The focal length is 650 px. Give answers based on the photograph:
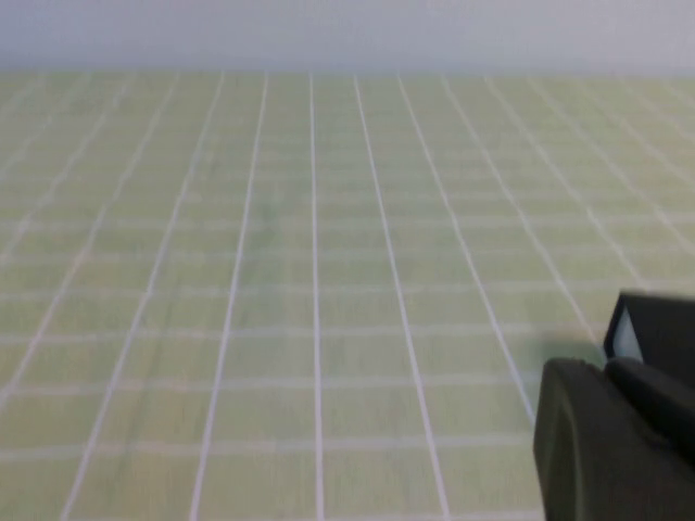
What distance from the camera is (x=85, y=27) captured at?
71.3 centimetres

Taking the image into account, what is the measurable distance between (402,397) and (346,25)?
1.696 ft

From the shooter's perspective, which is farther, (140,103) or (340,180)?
(140,103)

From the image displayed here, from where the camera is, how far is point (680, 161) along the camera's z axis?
0.565 metres

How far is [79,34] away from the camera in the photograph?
2.351 feet

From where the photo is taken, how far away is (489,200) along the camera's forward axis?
1.642ft

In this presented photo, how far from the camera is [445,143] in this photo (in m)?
0.591

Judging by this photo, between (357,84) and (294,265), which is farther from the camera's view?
(357,84)

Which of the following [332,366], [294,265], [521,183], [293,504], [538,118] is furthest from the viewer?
[538,118]

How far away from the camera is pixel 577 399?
9.5cm

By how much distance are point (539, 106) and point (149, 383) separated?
503 millimetres

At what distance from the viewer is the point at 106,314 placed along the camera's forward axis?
378mm

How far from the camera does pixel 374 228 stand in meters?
0.464

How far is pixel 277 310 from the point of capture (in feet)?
1.255

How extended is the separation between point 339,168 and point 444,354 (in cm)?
23.8

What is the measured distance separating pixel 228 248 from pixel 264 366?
12.2cm

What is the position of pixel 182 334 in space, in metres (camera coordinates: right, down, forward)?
(-0.089, 0.036, 0.363)

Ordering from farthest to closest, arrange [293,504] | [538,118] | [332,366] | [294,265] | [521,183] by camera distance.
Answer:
[538,118] → [521,183] → [294,265] → [332,366] → [293,504]

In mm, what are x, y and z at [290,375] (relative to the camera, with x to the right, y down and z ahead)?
(-27, 55, 338)

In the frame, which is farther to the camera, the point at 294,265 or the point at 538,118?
the point at 538,118

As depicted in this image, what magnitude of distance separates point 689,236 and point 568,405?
0.422 m

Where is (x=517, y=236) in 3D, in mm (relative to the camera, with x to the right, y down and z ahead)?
(121, -23, 457)

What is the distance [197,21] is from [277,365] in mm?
502
